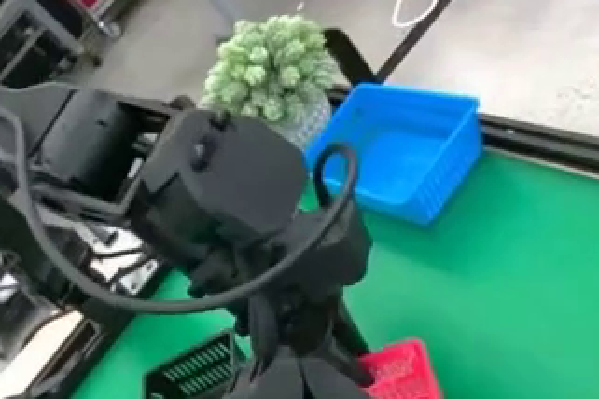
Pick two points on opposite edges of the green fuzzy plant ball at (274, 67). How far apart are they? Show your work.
Actual span ~ 12.5 cm
Opposite edges: (218, 53), (334, 82)
Span in pixels = sqrt((334 - 218)**2 + (82 - 53)**2) = 120 px
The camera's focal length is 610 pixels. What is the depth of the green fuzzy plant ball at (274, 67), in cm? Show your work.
Depth = focal length * actual span / span in pixels = 610 * 12.5 / 120 = 63.5 cm
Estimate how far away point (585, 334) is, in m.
0.402
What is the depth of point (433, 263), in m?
0.511
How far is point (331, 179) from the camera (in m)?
0.577
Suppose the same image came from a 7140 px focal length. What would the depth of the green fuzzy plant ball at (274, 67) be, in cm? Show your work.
Depth = focal length * actual span / span in pixels = 7140 * 12.5 / 120 = 743.8 cm
